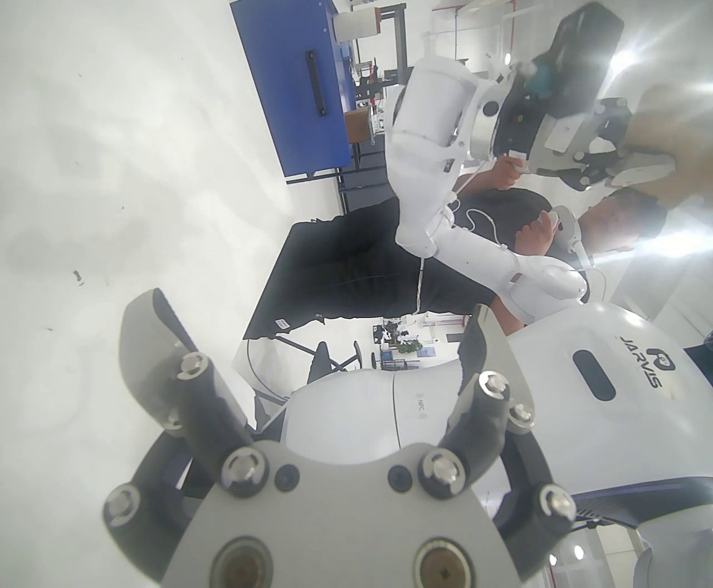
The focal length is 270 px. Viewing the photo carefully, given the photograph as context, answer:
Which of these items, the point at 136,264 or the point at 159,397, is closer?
the point at 159,397

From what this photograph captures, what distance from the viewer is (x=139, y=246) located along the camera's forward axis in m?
0.247

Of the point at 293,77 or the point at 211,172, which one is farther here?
the point at 293,77

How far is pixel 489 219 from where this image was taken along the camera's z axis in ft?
2.689

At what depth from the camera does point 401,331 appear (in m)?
5.882

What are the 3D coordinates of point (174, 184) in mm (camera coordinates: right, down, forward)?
(-198, -126, 296)

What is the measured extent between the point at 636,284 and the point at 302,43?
5.260m

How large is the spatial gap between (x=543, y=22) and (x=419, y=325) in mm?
6207

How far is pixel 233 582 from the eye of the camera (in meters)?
0.043

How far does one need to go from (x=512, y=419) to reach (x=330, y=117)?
0.785 m

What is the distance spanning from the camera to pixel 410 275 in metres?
0.847

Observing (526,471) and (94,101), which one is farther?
(94,101)

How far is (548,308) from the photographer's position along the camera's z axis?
1.656 feet

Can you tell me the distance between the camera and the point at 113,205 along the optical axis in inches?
8.81

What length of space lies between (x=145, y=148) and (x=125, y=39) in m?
0.109

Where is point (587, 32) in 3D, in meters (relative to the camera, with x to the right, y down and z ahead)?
(0.158, -0.172, 0.149)

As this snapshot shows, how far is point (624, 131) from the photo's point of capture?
0.212 meters
